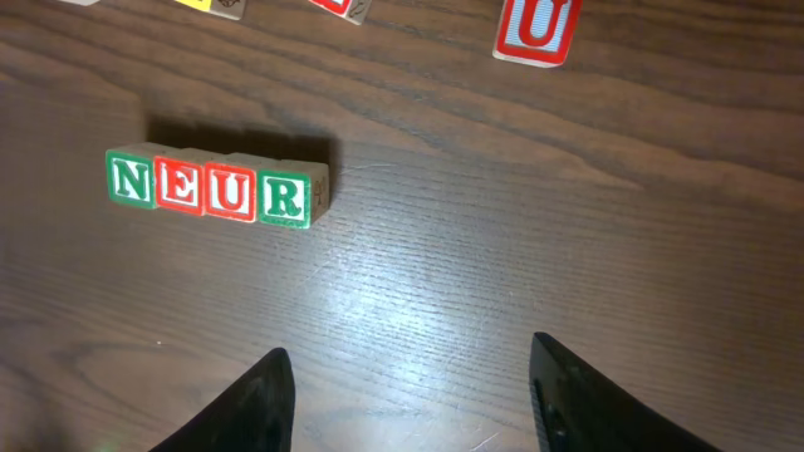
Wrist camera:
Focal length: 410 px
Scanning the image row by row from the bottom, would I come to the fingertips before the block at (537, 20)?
Yes.
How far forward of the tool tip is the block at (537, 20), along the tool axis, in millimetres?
118 millimeters.
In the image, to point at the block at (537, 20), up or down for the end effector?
Up.
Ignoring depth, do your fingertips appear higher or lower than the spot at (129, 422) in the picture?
Higher.
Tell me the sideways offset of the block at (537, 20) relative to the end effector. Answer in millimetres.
Right: 57 millimeters.
